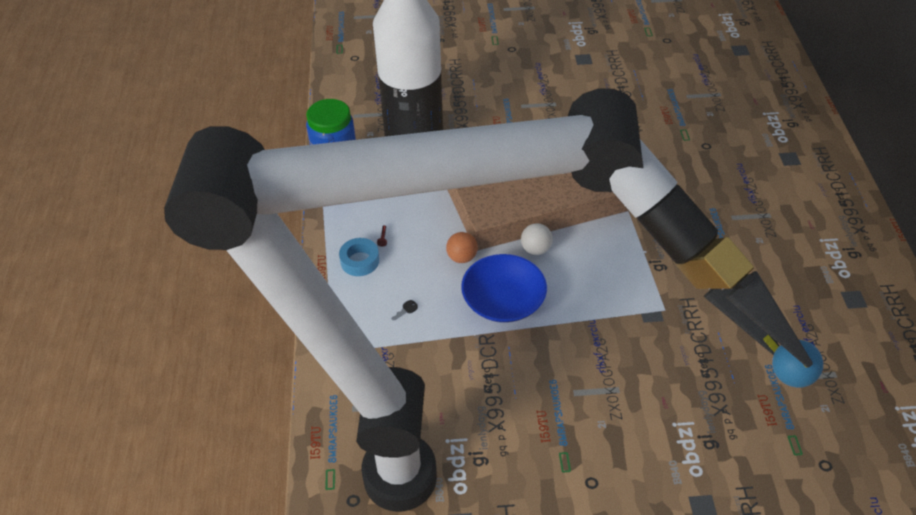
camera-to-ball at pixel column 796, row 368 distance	78.1 centimetres
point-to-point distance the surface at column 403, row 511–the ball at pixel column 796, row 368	44.6 centimetres
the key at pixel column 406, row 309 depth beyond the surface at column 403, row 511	18.2 centimetres
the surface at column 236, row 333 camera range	223.0 centimetres
